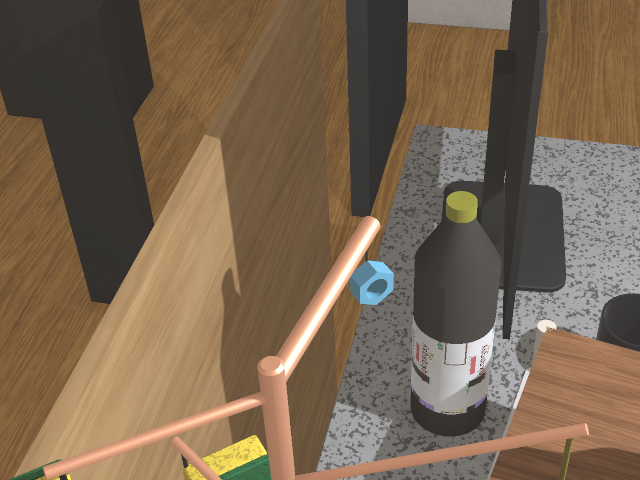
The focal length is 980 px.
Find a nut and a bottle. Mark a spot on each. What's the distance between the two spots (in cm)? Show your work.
Nut: pixel (371, 282), depth ~ 64.0 cm
Bottle: pixel (454, 321), depth ~ 100.0 cm
Difference in the image plane ~ 11.7 cm
Depth difference = 100.0 - 64.0 = 36.0 cm
Distance = sqrt(difference in the image plane**2 + depth difference**2) = sqrt(11.7**2 + 36.0**2) = 37.9 cm
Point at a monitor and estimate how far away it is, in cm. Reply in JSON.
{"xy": [516, 165], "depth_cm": 103.7}
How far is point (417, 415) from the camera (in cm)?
113.2
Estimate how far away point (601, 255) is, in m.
1.341
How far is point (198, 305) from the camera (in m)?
1.113
